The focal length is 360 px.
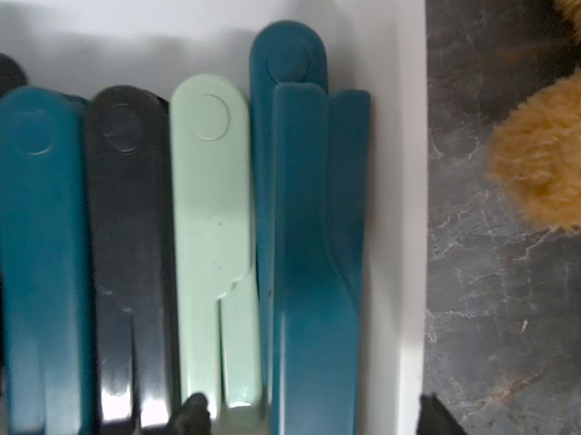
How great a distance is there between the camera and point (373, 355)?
130mm

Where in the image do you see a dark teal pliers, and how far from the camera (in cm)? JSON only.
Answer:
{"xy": [312, 273], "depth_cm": 12.2}

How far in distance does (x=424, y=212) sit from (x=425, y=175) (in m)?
0.010

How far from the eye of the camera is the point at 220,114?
138 mm

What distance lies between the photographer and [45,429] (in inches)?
6.15

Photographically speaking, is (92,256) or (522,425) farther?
(522,425)

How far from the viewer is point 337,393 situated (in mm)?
129

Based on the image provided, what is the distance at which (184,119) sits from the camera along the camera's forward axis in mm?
138

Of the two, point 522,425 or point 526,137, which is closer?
point 526,137

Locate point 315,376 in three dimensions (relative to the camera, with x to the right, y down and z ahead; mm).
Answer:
(9, 52, 128)

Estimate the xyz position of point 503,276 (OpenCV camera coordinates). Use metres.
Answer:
(0.114, 0.029, 0.184)

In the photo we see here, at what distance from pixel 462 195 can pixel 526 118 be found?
65 millimetres

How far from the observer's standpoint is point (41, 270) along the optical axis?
14.4 centimetres

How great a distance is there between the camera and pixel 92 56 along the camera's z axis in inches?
6.27

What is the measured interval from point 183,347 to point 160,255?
3.7 centimetres

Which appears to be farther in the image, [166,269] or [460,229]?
[460,229]

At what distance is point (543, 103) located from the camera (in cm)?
11.5
